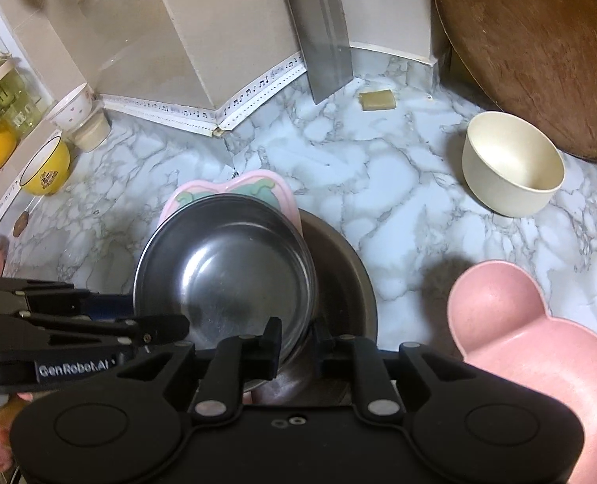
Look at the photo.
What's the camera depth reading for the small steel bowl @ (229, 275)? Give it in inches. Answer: I'd estimate 7.2 inches.
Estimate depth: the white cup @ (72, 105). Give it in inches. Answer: It's roughly 15.2 inches from the lens.
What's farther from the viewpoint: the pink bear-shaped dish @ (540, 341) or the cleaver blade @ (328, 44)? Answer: The cleaver blade is further.
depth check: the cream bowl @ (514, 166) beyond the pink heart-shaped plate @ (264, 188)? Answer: yes
